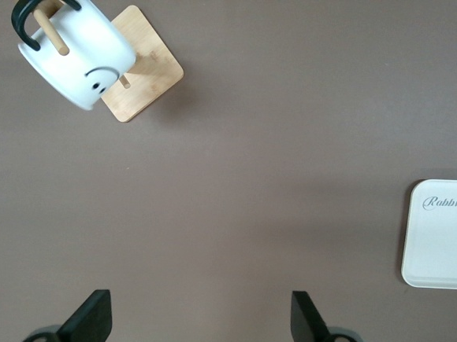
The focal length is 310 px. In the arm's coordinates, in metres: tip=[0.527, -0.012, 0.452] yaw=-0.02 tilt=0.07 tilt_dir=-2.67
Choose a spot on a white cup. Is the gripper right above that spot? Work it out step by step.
White cup: at (102, 55)
Where the gripper would land: (230, 195)
Gap right in the picture ≈ -0.123 m
Gap up in the picture ≈ 0.190 m
Picture right, in the arm's axes = (cos(yaw), sin(yaw)) = (cos(-0.02), sin(-0.02)) = (1.000, -0.020)
Picture up, in the arm's axes = (-sin(yaw), cos(yaw)) = (0.020, 1.000)
Move = gap right × picture right + gap up × picture up = -0.123 × (1.000, -0.020) + 0.190 × (0.020, 1.000) = (-0.119, 0.192) m
New position = tip + move = (0.527, -0.012) + (-0.119, 0.192) = (0.408, 0.180) m
Distance to move = √((-0.119)² + 0.192²) = 0.226 m
Lined up (within 0.02 m)? 0.226 ≥ 0.02, so no
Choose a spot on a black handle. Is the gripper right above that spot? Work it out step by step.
Black handle: at (19, 13)
Where the gripper would land: (230, 195)
Gap right in the picture ≈ -0.178 m
Gap up in the picture ≈ 0.214 m
Picture right, in the arm's axes = (cos(yaw), sin(yaw)) = (cos(-0.02), sin(-0.02)) = (1.000, -0.020)
Picture up, in the arm's axes = (-sin(yaw), cos(yaw)) = (0.020, 1.000)
Move = gap right × picture right + gap up × picture up = -0.178 × (1.000, -0.020) + 0.214 × (0.020, 1.000) = (-0.174, 0.218) m
New position = tip + move = (0.527, -0.012) + (-0.174, 0.218) = (0.353, 0.206) m
Distance to move = √((-0.174)² + 0.218²) = 0.279 m
Lined up (within 0.02 m)? 0.279 ≥ 0.02, so no
